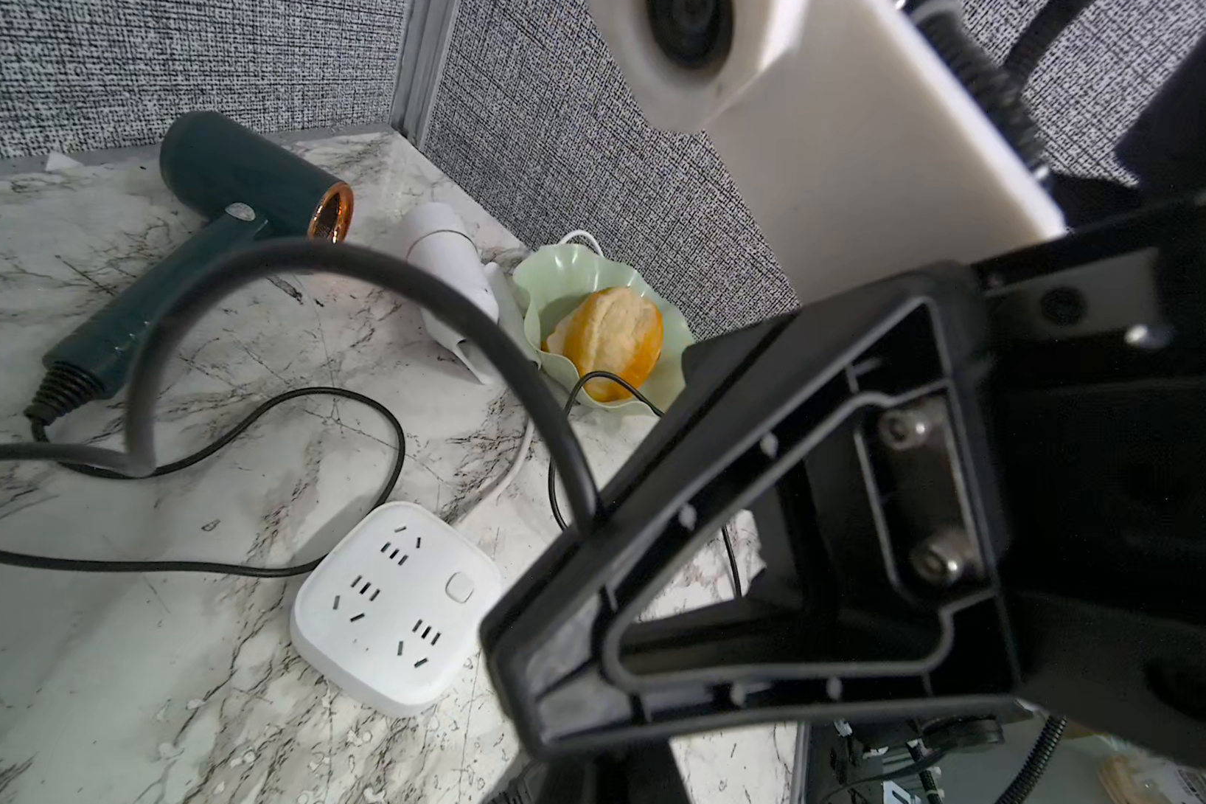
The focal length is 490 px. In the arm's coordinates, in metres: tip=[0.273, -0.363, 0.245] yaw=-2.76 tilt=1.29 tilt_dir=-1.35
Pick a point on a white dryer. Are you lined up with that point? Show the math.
White dryer: at (447, 254)
Going straight down, the gripper lands at: (601, 702)
Error right in the picture ≈ -0.064 m
Error up in the picture ≈ 0.361 m
Picture right, in the arm's axes = (cos(yaw), sin(yaw)) = (cos(-2.76), sin(-2.76)) = (-0.928, -0.372)
Picture up, in the arm's axes = (-sin(yaw), cos(yaw)) = (0.372, -0.928)
Move = error right × picture right + error up × picture up = -0.064 × (-0.928, -0.372) + 0.361 × (0.372, -0.928) = (0.194, -0.311) m
New position = tip + move = (0.273, -0.363) + (0.194, -0.311) = (0.467, -0.674) m
Distance to move = √(0.194² + (-0.311)²) = 0.367 m
Lined up (within 0.02 m)? 0.367 ≥ 0.02, so no
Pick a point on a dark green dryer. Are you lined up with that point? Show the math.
Dark green dryer: at (245, 178)
Going straight down, the gripper lands at: (601, 702)
Error right in the picture ≈ -0.210 m
Error up in the picture ≈ 0.341 m
Picture right, in the arm's axes = (cos(yaw), sin(yaw)) = (cos(-2.76), sin(-2.76)) = (-0.928, -0.372)
Picture up, in the arm's axes = (-sin(yaw), cos(yaw)) = (0.372, -0.928)
Move = error right × picture right + error up × picture up = -0.210 × (-0.928, -0.372) + 0.341 × (0.372, -0.928) = (0.322, -0.238) m
New position = tip + move = (0.273, -0.363) + (0.322, -0.238) = (0.595, -0.601) m
Distance to move = √(0.322² + (-0.238)²) = 0.400 m
Lined up (within 0.02 m)? 0.400 ≥ 0.02, so no
